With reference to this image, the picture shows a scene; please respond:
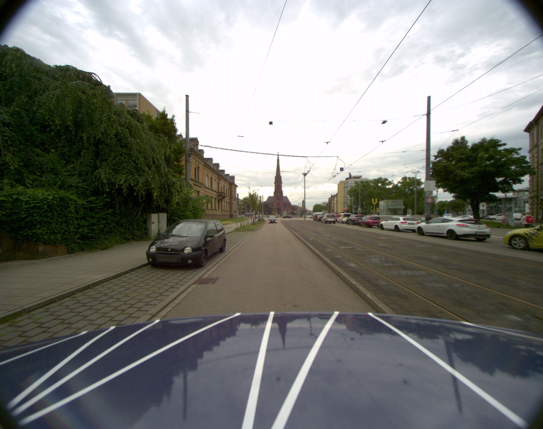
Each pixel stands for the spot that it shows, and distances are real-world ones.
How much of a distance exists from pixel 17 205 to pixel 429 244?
15.9 metres

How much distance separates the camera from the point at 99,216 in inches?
296

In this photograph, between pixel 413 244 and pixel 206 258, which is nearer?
pixel 206 258

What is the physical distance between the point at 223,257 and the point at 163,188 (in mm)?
5133

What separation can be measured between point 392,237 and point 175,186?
13593 millimetres

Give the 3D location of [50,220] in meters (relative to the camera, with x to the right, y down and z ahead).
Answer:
(-6.74, 0.10, 5.78)

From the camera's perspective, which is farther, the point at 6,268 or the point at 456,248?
the point at 456,248

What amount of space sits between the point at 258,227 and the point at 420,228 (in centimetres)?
1679

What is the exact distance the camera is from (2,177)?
18.2 feet

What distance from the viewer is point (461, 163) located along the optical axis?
23.7m

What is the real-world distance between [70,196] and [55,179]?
1.78 meters

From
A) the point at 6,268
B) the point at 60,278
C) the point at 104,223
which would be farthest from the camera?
the point at 104,223

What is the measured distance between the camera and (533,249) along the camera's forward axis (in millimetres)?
7650

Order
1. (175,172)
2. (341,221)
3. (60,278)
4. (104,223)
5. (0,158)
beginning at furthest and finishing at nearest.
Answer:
(341,221) > (175,172) > (104,223) > (0,158) > (60,278)

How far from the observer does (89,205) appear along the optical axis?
7191mm

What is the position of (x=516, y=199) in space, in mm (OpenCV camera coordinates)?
(75736, -5233, 59124)

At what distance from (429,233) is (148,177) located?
688 inches

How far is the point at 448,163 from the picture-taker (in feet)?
77.9

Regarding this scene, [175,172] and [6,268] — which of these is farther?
[175,172]

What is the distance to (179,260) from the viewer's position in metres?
5.18

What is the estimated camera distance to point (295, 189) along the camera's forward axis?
2939 cm

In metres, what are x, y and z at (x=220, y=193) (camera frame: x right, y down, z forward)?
(-12.05, -5.38, 44.02)

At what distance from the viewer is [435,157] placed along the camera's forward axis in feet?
92.6
